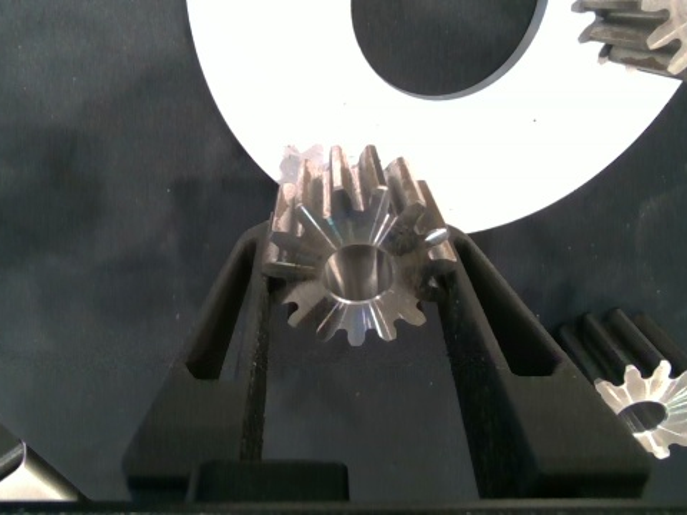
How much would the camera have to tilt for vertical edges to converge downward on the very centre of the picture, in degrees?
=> 29
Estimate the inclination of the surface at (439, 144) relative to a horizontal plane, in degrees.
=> 3
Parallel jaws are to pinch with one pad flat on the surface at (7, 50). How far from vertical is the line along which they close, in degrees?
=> 0
